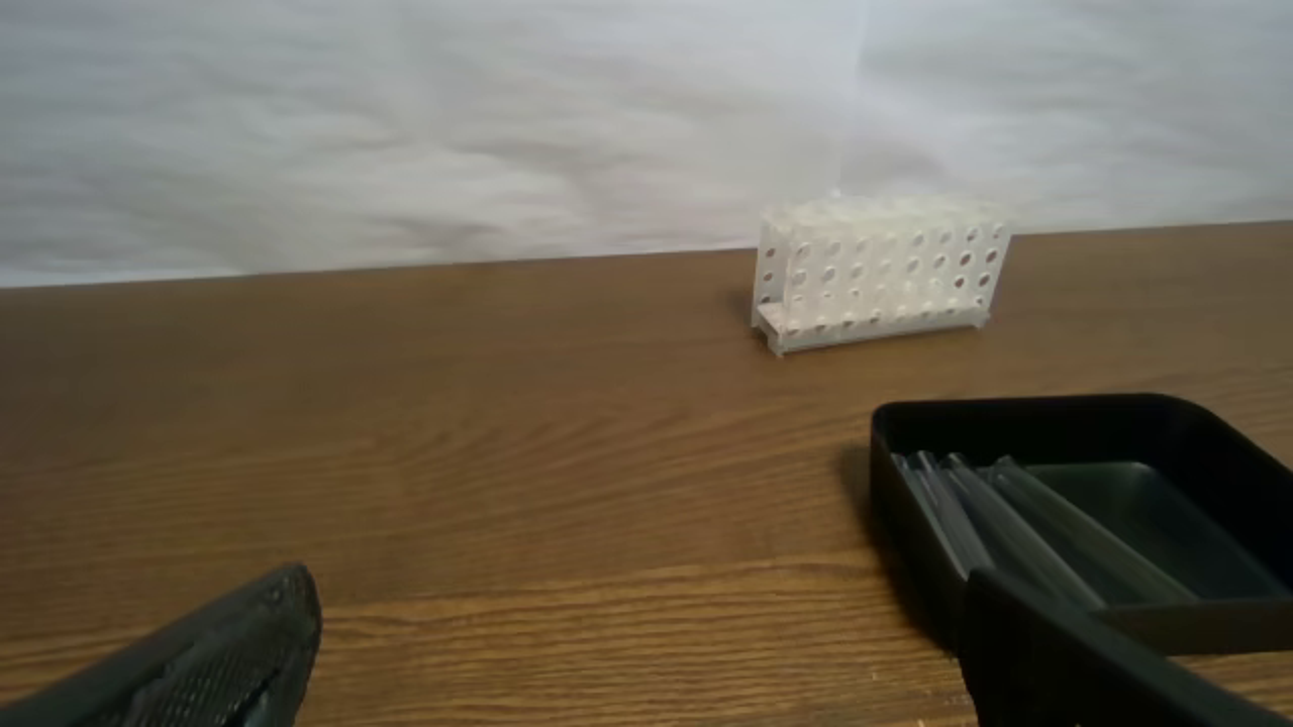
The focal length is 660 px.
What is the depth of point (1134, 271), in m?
0.605
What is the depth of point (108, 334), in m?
0.510
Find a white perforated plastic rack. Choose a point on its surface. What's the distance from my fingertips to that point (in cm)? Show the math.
Where the fingertips would meet: at (633, 607), depth ≈ 9.6 cm
White perforated plastic rack: at (877, 265), depth ≈ 46.1 cm
Ahead = object depth − fingertip depth = 46.1 − 9.6 = 36.5 cm
Right of the fingertips ≈ 17.3 cm
Down from the fingertips ≈ -10.6 cm
Straight-line distance = √(ahead² + right² + down²) = √(36.5² + 17.3² + (-10.6)²) = 41.8 cm
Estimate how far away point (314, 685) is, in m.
0.263
